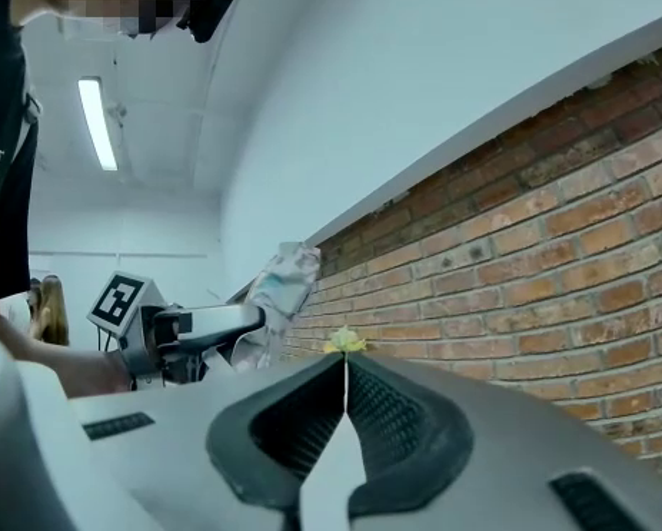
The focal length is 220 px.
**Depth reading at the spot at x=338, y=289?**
909 millimeters

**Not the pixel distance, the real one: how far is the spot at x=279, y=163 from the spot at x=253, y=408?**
1210 millimeters

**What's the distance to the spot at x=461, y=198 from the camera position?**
466 millimeters

